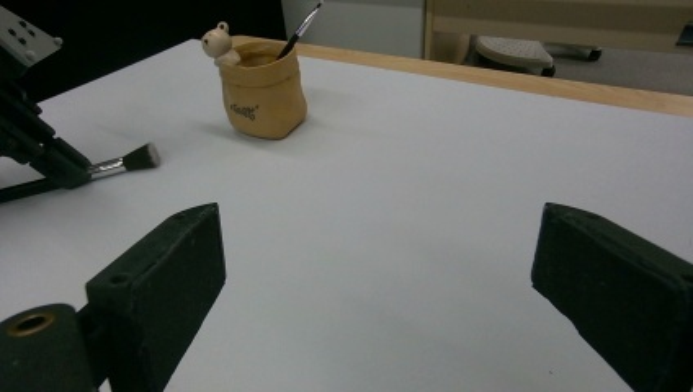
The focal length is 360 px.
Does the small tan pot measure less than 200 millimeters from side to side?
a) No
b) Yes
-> b)
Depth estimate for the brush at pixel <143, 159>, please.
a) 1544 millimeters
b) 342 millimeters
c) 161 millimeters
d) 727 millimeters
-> b)
